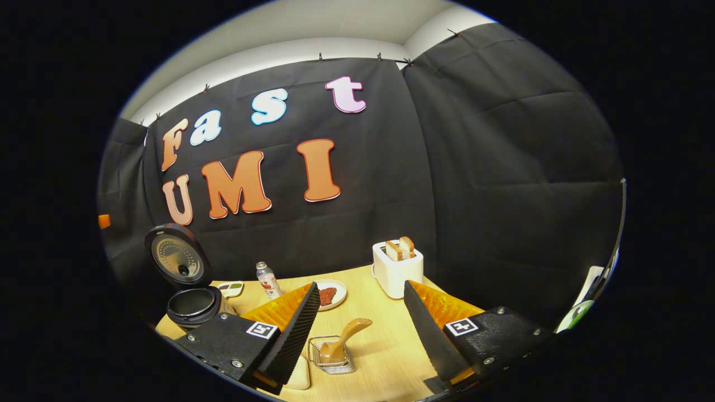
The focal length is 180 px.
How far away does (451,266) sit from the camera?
2.598 feet

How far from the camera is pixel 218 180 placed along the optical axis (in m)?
0.658

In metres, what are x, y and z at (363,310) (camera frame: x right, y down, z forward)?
(0.014, 0.364, 0.457)

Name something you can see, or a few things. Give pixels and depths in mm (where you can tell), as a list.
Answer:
- plate [342, 291]: 571 mm
- wooden spoon [343, 338]: 211 mm
- chopstick holder [330, 357]
- rice cooker [190, 285]
- toaster [396, 268]: 459 mm
- table [385, 346]

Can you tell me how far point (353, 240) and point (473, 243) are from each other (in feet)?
1.852

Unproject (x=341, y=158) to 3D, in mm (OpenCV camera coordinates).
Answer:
(-82, -235, 775)

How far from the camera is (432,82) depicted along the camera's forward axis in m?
0.682

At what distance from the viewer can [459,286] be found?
0.736 metres

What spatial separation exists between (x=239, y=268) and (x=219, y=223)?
0.286m

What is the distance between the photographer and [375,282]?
0.623 m

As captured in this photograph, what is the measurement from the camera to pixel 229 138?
64.6 cm

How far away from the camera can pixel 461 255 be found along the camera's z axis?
2.414ft

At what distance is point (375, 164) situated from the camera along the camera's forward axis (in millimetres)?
809

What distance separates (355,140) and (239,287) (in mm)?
971

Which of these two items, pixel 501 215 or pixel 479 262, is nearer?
pixel 501 215

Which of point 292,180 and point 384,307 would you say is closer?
point 384,307

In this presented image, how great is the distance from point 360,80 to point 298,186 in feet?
2.391

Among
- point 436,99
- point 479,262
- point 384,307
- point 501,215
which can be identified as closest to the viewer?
point 384,307
